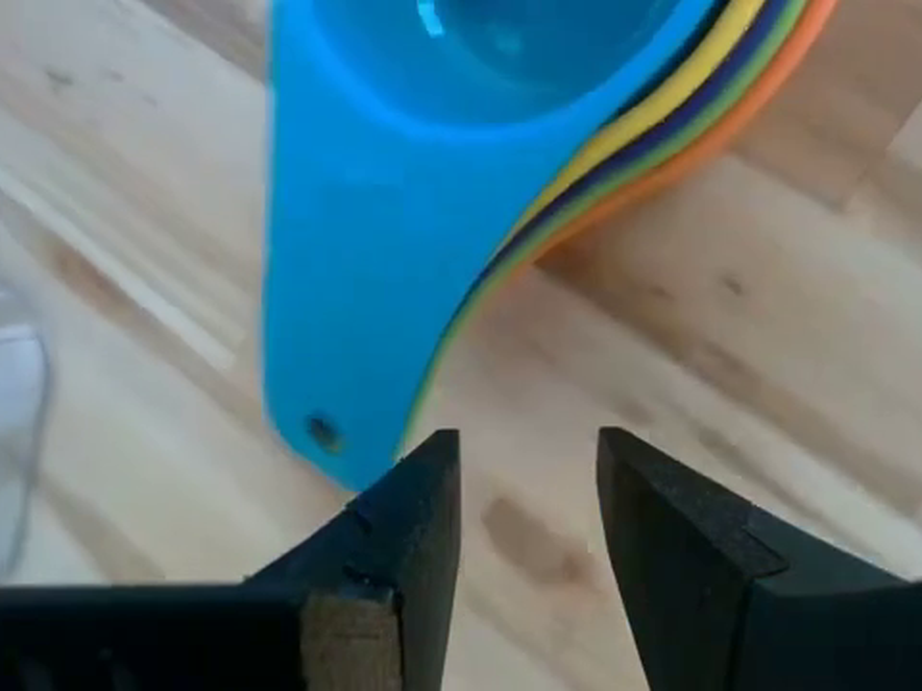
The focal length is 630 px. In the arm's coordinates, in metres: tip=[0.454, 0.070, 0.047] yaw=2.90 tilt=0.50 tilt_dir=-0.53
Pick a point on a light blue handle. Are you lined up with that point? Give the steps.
Light blue handle: at (348, 269)
Spot straight below the gripper: (614, 385)
Error right in the picture ≈ -0.023 m
Error up in the picture ≈ 0.034 m
Picture right, in the arm's axes = (cos(yaw), sin(yaw)) = (cos(2.90), sin(2.90)) = (-0.971, 0.239)
Picture up, in the arm's axes = (-sin(yaw), cos(yaw)) = (-0.239, -0.971)
Move = error right × picture right + error up × picture up = -0.023 × (-0.971, 0.239) + 0.034 × (-0.239, -0.971) = (0.014, -0.039) m
Target = tip + move = (0.454, 0.070) + (0.014, -0.039) = (0.468, 0.031) m
Length of the move = √(0.014² + (-0.039)²) = 0.041 m
Lined up (within 0.02 m)? 0.041 ≥ 0.02, so no
